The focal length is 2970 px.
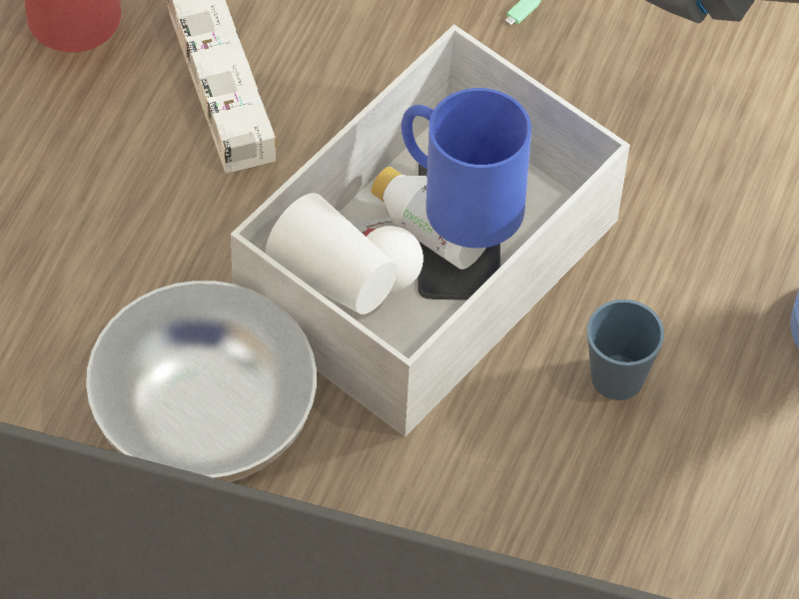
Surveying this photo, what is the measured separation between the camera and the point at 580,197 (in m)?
2.580

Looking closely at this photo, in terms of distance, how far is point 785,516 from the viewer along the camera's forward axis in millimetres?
2548

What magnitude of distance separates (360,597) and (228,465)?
52.4cm

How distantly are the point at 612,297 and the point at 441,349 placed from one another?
0.214 metres

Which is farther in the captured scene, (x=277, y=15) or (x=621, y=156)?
(x=277, y=15)

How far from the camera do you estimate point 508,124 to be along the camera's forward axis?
2.583 metres

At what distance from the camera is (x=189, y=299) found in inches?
101.92

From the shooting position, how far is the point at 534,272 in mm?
2600

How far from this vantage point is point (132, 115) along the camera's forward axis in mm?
2753

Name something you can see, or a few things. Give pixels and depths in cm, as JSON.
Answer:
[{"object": "bowl", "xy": [202, 379], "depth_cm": 260.0}]

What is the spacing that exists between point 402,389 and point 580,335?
0.204 m

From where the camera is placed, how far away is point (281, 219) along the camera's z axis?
2.532m

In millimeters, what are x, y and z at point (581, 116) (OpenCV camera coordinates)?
(161, -161, 2620)

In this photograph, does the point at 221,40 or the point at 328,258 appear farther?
the point at 221,40

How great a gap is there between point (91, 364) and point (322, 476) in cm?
22.0

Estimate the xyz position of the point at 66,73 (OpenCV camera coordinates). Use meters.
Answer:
(-0.311, -0.211, 2.777)

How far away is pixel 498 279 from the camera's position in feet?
8.308
